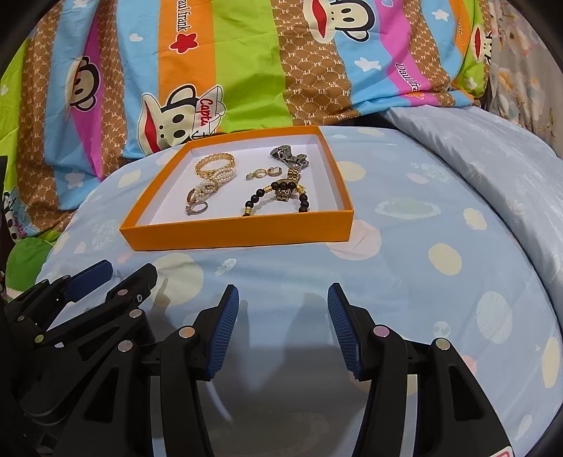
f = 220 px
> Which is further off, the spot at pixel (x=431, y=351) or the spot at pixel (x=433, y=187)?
spot at pixel (x=433, y=187)
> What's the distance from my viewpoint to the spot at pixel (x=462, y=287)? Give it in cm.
12.5
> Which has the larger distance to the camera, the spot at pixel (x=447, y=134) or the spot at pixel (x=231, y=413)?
spot at pixel (x=447, y=134)
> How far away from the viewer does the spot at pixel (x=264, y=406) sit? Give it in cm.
9.4
